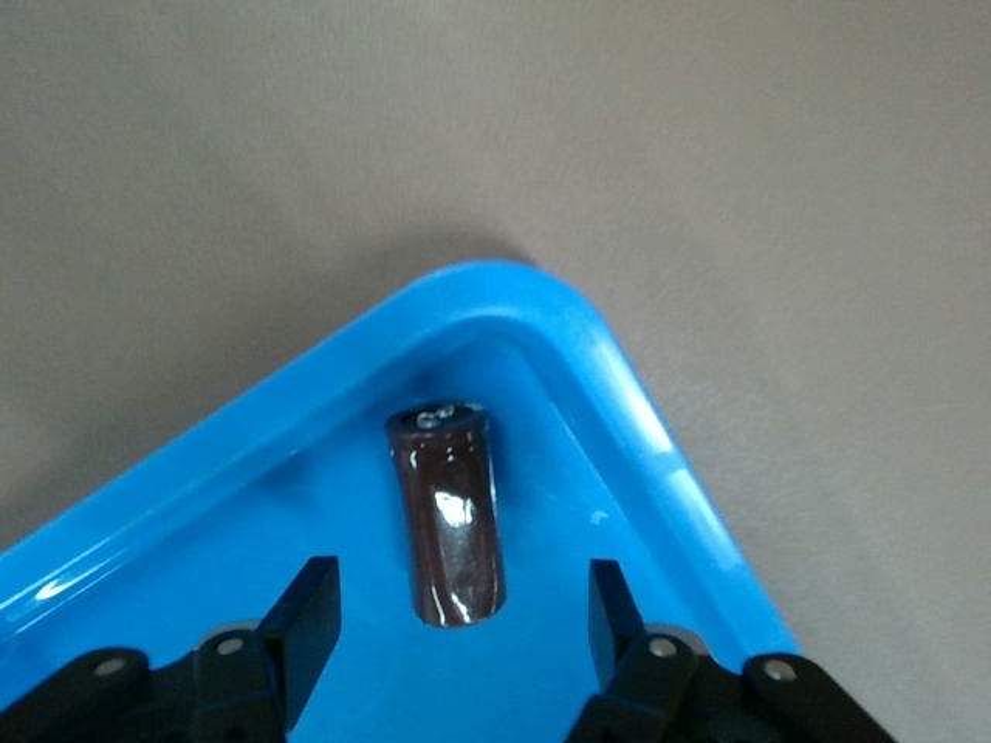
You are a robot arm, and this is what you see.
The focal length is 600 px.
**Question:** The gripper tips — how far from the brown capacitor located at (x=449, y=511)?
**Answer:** 1.0 inches

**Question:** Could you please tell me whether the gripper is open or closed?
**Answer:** The gripper is open, with a wide gap between its two black fingers.

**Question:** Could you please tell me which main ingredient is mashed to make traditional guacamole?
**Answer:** Ripe avocado.

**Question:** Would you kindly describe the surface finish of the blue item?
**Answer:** It has a smooth, glossy finish with bright reflections along its rim.

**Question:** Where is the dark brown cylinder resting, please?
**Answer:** It is inside the blue tray, near one of its corners.

